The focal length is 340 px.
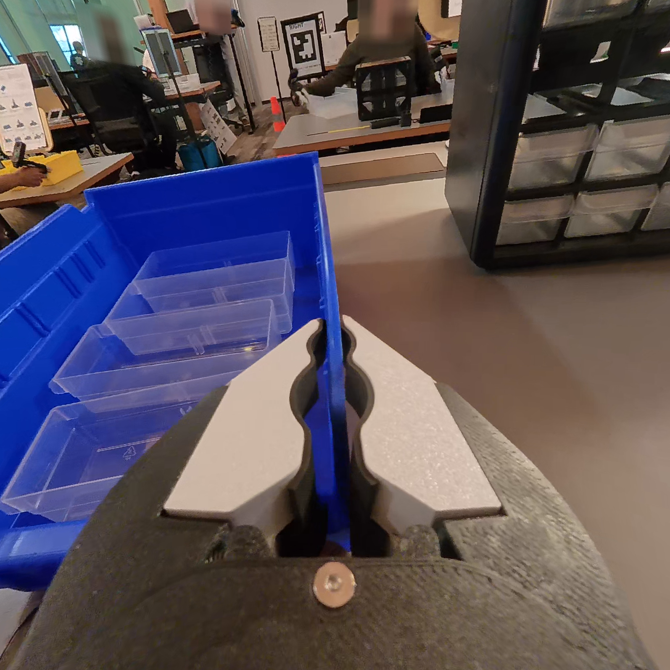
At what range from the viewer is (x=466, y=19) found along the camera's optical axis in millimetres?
304

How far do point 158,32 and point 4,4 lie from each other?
4.041 m

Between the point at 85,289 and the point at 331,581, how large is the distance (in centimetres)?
31.3

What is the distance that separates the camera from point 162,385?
0.731 ft

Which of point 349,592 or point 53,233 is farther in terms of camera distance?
point 53,233

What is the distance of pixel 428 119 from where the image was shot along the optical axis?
161.3 centimetres

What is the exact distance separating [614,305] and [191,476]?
0.314 m

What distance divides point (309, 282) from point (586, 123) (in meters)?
0.235

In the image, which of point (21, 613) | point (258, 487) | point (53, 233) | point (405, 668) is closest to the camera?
point (405, 668)

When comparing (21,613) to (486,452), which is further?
(21,613)

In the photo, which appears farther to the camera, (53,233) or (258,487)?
(53,233)

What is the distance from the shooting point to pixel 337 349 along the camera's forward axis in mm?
123

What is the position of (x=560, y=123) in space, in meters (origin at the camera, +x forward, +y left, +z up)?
(0.244, -0.155, 0.143)

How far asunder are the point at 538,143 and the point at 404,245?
0.148 m

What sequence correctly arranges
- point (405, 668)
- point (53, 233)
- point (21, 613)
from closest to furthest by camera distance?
point (405, 668), point (21, 613), point (53, 233)

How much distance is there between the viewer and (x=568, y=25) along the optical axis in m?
0.213

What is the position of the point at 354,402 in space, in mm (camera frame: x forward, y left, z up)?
(106, -6, -22)

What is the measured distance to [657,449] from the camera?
0.571 ft

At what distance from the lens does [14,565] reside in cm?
11.9

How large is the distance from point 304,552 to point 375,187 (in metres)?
0.498

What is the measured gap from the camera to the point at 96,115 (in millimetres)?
3264

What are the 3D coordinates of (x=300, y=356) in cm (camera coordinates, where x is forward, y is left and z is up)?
(10.6, 1.1, -0.7)

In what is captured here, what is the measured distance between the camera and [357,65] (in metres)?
1.707
